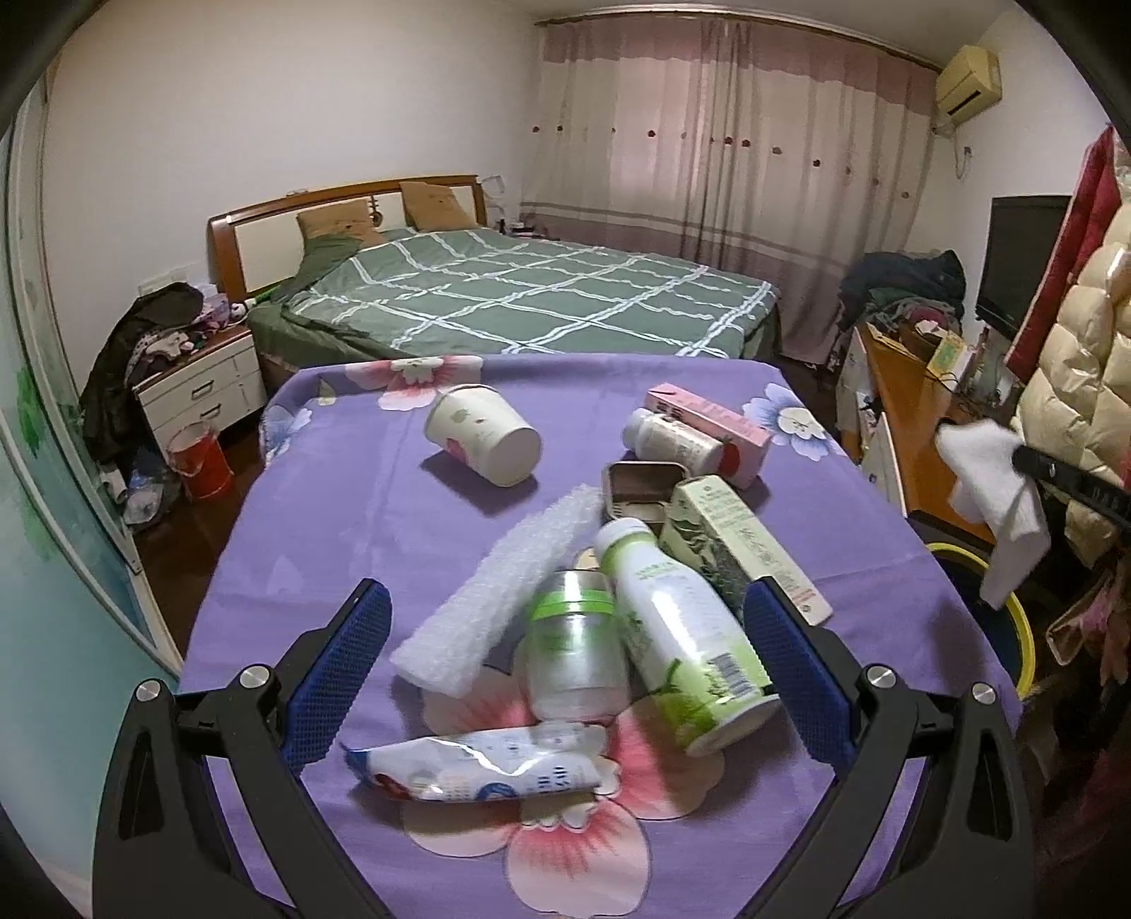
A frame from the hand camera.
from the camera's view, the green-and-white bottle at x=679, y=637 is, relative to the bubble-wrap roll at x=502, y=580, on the right.
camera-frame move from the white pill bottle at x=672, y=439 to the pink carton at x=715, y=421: 4.2 cm right, 1.7 cm up and 1.0 cm forward
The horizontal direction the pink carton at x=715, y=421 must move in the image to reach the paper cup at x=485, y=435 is left.
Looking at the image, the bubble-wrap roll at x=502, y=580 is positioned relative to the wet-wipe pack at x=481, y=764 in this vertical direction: up.
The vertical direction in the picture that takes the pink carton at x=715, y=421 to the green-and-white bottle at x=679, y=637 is down.
